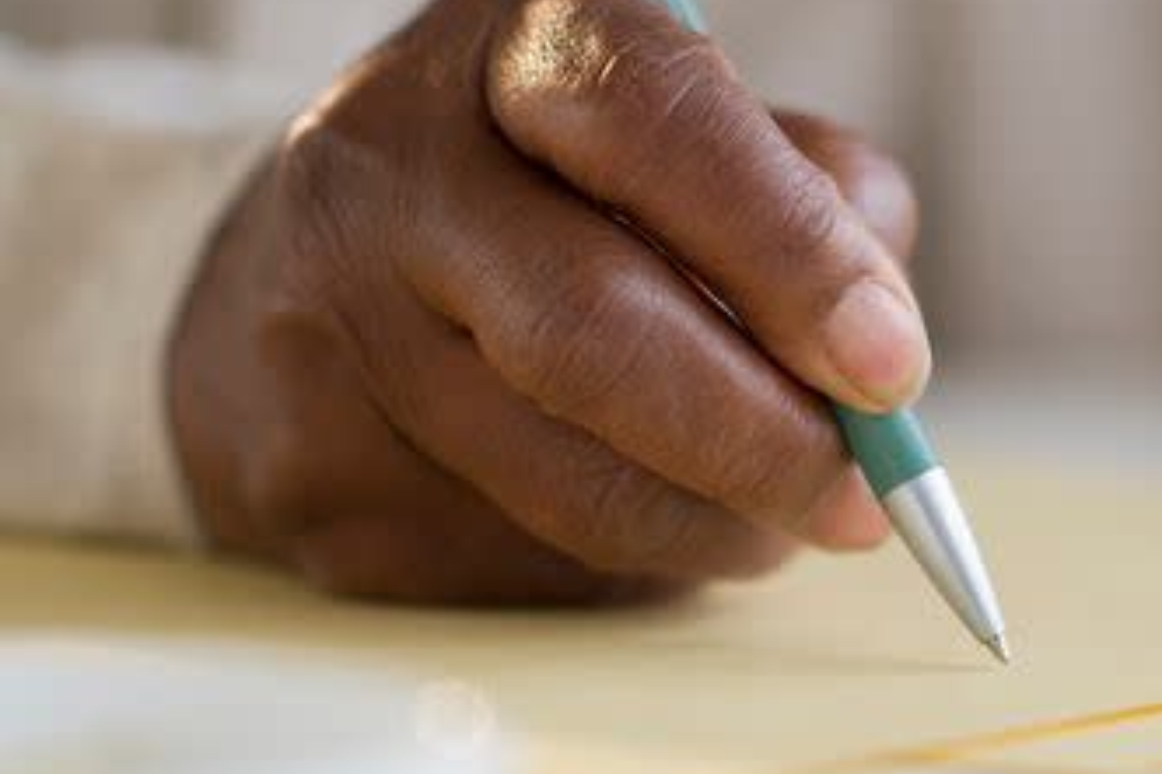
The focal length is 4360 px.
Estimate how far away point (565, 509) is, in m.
0.534
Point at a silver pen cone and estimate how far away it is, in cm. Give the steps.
Location: (950, 555)
Edge pixels: (911, 478), (1006, 660)
Size in the image = √((1006 − 911)² + (660 − 478)²) = 205 px
Actual size ≈ 2.4 cm
Distance = focal length × actual size ÷ size in the image = 4360 × 2.4 ÷ 205 = 51.0 cm
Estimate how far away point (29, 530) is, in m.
0.634
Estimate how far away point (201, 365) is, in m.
0.594
